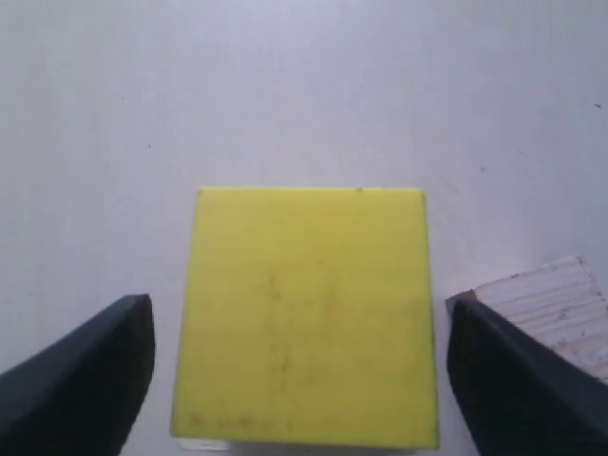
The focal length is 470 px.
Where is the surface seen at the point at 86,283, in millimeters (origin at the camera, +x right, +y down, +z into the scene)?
(-119, 42, 260)

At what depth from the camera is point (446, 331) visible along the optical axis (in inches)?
9.59

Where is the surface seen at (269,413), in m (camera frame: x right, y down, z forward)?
(-0.008, 0.046, 0.105)

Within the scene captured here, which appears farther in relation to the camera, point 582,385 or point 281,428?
point 281,428

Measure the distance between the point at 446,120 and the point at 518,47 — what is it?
2.69 inches

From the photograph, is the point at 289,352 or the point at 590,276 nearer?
the point at 289,352

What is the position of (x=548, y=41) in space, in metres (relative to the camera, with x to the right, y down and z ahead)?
(0.152, -0.102, 0.292)

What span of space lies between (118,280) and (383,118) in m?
0.179

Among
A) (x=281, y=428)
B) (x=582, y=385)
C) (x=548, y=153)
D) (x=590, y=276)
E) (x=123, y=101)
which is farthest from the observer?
(x=123, y=101)

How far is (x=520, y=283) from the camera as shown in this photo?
0.656 ft

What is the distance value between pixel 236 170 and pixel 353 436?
7.62 inches

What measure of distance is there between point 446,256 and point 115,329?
0.197 m

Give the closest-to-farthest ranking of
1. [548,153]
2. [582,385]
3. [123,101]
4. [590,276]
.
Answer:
[582,385]
[590,276]
[548,153]
[123,101]

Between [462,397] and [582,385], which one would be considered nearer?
[582,385]

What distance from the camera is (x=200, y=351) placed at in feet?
0.360

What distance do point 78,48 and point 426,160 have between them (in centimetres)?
23.2

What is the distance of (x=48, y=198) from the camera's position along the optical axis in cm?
27.6

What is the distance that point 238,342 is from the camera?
0.110m

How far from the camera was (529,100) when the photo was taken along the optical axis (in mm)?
280

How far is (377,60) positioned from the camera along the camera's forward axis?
0.963ft

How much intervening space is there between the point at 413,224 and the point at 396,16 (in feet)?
0.750

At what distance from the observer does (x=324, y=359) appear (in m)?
0.108

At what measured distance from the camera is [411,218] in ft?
0.379
